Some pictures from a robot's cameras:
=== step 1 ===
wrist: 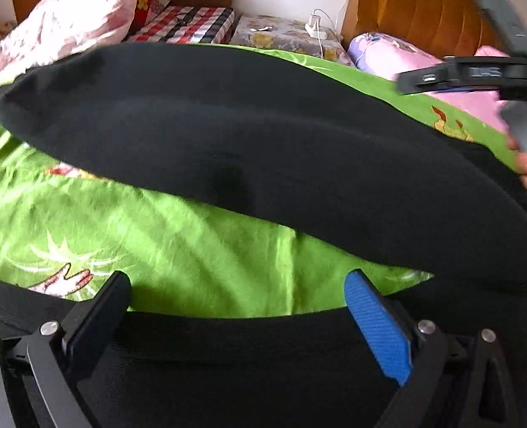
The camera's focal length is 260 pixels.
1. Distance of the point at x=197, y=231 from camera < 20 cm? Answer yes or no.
Yes.
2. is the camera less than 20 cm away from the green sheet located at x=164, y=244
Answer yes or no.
Yes.
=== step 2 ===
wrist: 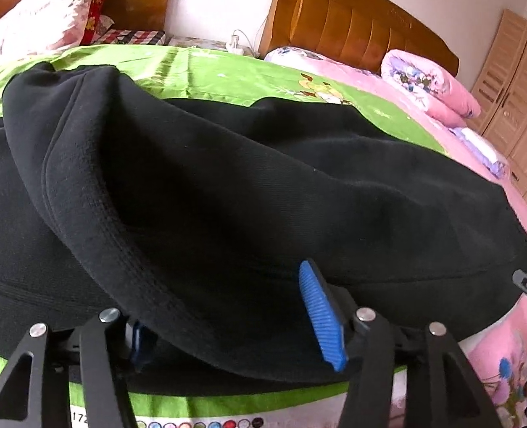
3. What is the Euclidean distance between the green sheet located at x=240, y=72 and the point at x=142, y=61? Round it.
Straight line: 16 cm.
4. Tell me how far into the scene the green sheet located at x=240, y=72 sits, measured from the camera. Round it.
It's roughly 38 cm from the lens.
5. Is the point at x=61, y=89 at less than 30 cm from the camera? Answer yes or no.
Yes.
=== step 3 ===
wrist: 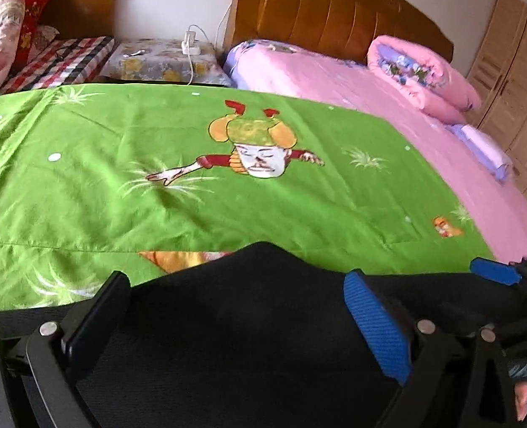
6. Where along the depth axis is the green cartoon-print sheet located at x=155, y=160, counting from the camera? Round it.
Roughly 20 cm.
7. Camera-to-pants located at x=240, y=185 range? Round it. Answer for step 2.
Roughly 14 cm from the viewpoint.
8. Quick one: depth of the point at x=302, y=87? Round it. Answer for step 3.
69 cm or so.
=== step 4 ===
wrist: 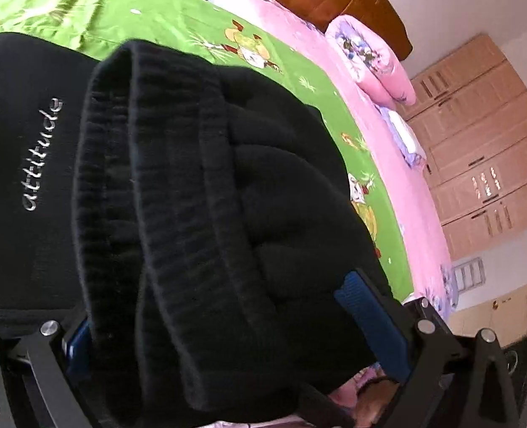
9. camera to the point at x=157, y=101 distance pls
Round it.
The point at x=157, y=101 sits about 9 cm away.
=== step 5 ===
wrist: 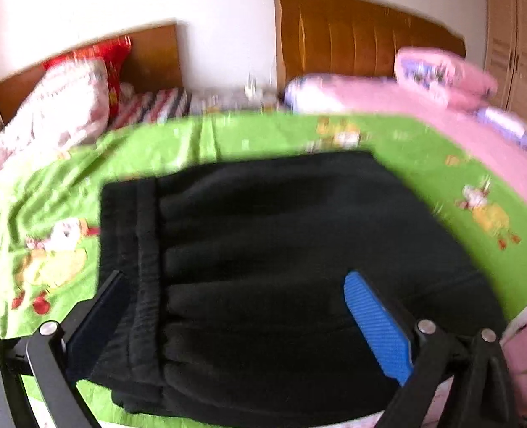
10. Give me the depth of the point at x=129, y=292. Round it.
About 10 cm.
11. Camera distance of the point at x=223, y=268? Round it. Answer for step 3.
Approximately 13 cm.
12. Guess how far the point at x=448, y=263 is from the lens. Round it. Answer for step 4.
It's roughly 142 cm from the lens.
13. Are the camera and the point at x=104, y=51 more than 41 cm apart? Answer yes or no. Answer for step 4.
No.
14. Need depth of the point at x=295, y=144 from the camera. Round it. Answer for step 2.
I'd estimate 23 cm.
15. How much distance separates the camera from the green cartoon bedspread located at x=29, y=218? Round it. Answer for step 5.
It's 25 cm away.
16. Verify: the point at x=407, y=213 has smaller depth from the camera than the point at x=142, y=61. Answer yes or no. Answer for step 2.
Yes.
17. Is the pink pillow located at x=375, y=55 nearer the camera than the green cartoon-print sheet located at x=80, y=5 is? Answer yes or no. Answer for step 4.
No.
